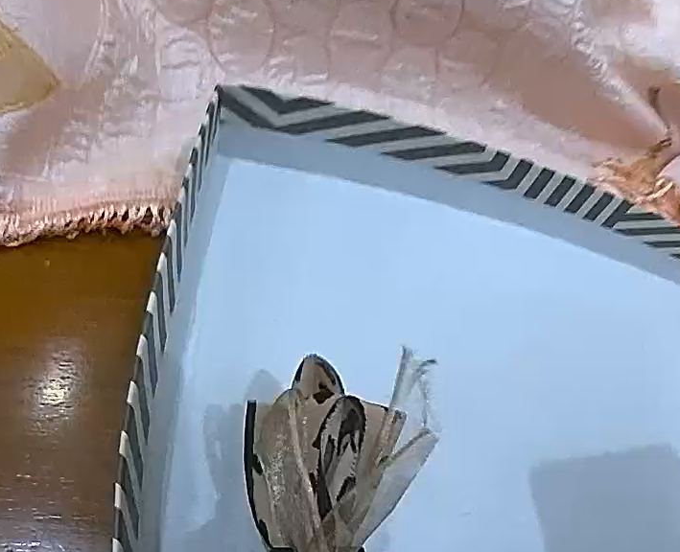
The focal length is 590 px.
the spot at pixel [443, 7] observed depth (cm): 24.5
depth to the spot at pixel [624, 385] (cm): 23.1
excess range of the spot at pixel [583, 388] relative to the spot at pixel [102, 470] (cm): 6.4
the spot at pixel [95, 359] distance to camera (cm): 17.8
distance camera to the spot at pixel [295, 328] (cm): 19.8
distance camera to the spot at pixel [348, 296] (cm): 21.1
